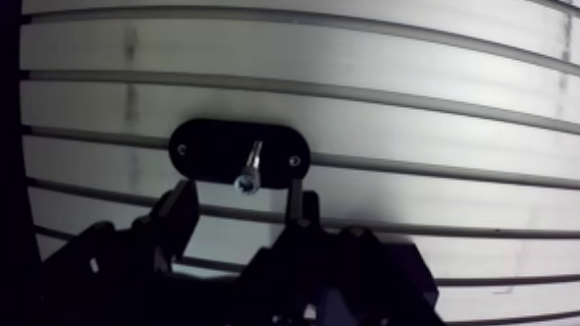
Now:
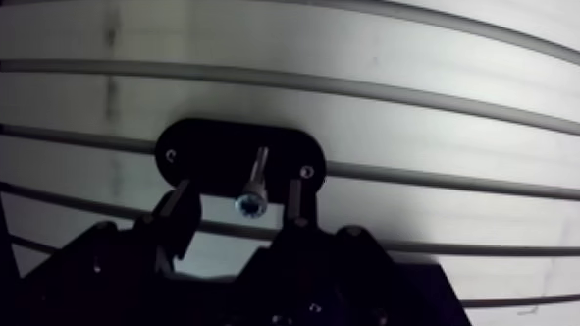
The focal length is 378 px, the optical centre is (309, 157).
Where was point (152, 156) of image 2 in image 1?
[166, 151]
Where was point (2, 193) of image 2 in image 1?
[29, 188]
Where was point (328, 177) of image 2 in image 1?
[312, 165]
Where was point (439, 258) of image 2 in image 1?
[414, 238]
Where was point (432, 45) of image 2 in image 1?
[400, 53]
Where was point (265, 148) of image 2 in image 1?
[260, 142]
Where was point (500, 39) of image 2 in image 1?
[462, 46]
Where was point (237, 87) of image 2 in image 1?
[237, 92]
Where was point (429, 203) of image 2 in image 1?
[404, 189]
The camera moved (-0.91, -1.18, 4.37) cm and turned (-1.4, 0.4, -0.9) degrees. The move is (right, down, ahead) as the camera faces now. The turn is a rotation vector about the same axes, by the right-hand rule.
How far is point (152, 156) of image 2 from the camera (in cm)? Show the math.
Same point in image 1: (166, 151)
Lens distortion: too large to triangulate
Depth ≈ 22.7 cm
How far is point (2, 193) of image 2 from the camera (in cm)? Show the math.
Same point in image 1: (29, 188)
Lens distortion: too large to triangulate
Depth ≈ 23.7 cm
